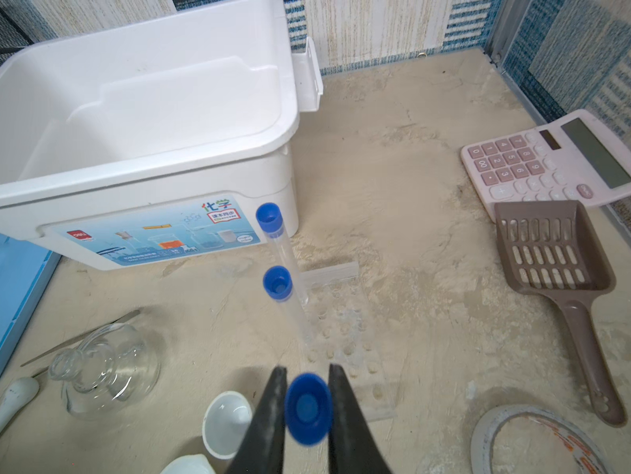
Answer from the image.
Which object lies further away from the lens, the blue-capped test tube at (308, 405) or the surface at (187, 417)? The surface at (187, 417)
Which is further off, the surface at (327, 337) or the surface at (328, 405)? The surface at (327, 337)
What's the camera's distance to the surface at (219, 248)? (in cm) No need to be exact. Approximately 33 cm
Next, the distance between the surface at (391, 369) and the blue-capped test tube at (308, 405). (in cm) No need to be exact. Approximately 21 cm
